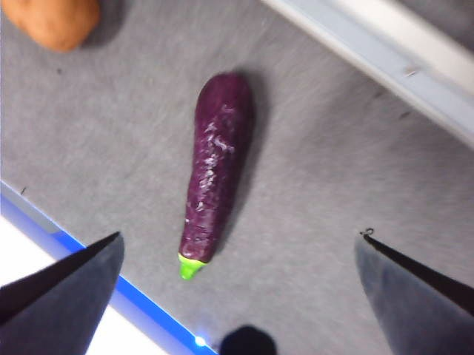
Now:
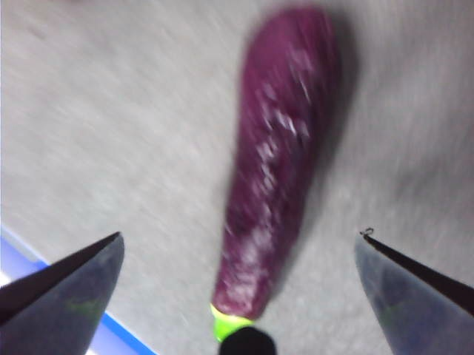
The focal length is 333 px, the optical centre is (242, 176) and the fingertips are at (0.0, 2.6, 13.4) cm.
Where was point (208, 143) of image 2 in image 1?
[178, 151]
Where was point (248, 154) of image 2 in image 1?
[200, 163]
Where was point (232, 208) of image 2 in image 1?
[191, 194]
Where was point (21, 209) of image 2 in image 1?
[45, 191]
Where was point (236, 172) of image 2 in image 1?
[193, 173]
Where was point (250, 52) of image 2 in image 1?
[200, 99]
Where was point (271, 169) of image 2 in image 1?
[213, 173]
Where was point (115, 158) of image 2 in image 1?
[115, 159]
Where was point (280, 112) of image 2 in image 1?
[218, 139]
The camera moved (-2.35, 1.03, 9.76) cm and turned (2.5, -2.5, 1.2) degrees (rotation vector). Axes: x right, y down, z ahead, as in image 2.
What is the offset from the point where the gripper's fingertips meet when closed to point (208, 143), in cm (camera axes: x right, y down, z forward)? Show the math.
Same point in image 1: (178, 151)
Lens distortion: small
Corrected for the turn = (178, 151) rotated by (-2.5, 2.5, -1.2) degrees = (193, 167)
Parallax in y = 167 - 143 = 24 px
Pixels from centre = 167 - 176 = -9 px
Depth = (focal length × move down - pixels from centre × move ahead) / parallax = (333 × 1.03 - (-9) × 9.76) / 24 = (342.99 - (-87.84)) / 24 = 430.83 / 24 = 18.0 cm
Right of the camera = (x - centre x) × depth / focal length = (208 - 242) × 18.0 / 333 = -1.8 cm
Down from the camera = (y - centre y) × depth / focal length = (143 - 176) × 18.0 / 333 = -1.8 cm
Offset = (right, down, depth) - fingertips = (-1.8, -1.8, 18.0) - (0.0, 2.6, 13.4) = (-1.8, -4.4, 4.6) cm
Would the fingertips close on that exact spot? no
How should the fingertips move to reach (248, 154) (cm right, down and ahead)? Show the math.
Same point in image 1: (200, 163)
Lens distortion: small
Corrected for the turn = (200, 163) rotated by (-2.5, 2.5, -1.2) degrees = (215, 178)
Parallax in x = 215 - 248 = -33 px
Pixels from centre = 215 - 242 = -27 px
Depth = (focal length × move right - pixels from centre × move ahead) / parallax = (333 × (-2.35) - (-27) × 9.76) / (-33) = (-782.55 - (-263.52)) / (-33) = -519.03 / (-33) = 15.7 cm
Right of the camera = (x - centre x) × depth / focal length = (248 - 242) × 15.7 / 333 = 0.3 cm
Down from the camera = (y - centre y) × depth / focal length = (154 - 176) × 15.7 / 333 = -1.0 cm
Offset = (right, down, depth) - fingertips = (0.3, -1.0, 15.7) - (0.0, 2.6, 13.4) = (0.3, -3.6, 2.3) cm
Would the fingertips close on that exact spot? no
